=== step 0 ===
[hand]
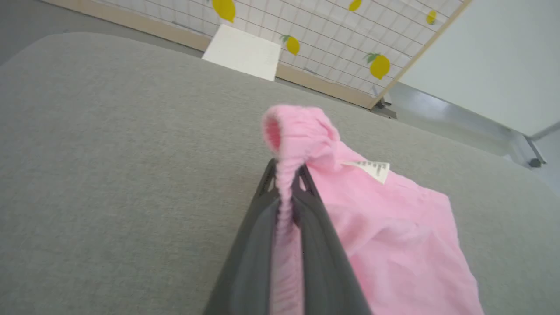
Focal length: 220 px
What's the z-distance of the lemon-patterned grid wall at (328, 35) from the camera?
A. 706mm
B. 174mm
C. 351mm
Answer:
A.
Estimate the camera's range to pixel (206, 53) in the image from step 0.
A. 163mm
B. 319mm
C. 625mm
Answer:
C.
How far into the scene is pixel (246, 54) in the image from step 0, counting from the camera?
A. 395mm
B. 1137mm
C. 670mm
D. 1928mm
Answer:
C.
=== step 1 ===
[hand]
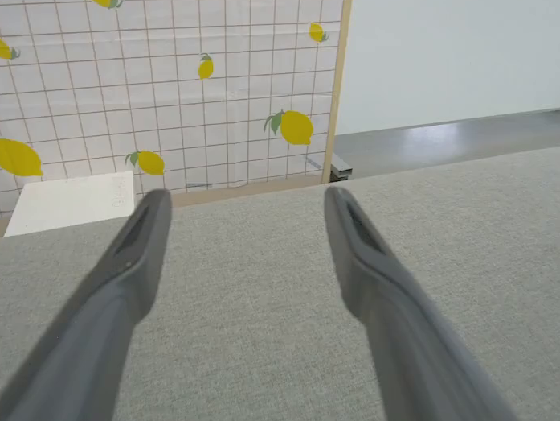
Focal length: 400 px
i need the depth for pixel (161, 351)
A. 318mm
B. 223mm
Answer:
B.
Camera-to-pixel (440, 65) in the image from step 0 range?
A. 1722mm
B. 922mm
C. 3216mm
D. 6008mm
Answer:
B.
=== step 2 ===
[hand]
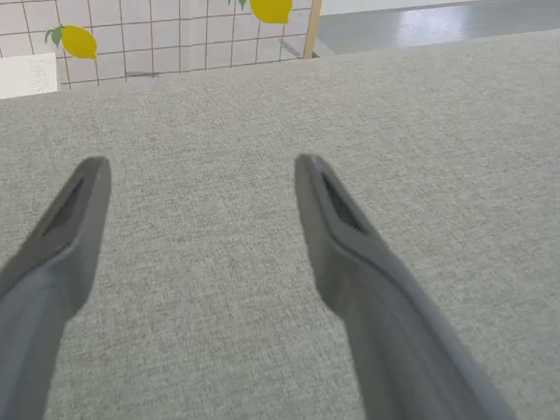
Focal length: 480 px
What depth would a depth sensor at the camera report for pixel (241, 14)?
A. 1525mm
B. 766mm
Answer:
B.
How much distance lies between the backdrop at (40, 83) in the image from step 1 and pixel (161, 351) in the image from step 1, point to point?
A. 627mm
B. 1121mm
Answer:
A.
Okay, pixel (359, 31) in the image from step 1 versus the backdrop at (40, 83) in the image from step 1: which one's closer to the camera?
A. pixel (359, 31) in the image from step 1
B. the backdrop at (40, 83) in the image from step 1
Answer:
B.
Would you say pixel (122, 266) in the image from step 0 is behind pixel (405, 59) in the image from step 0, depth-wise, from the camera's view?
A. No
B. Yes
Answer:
A.
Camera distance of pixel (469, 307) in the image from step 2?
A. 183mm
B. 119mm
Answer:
A.
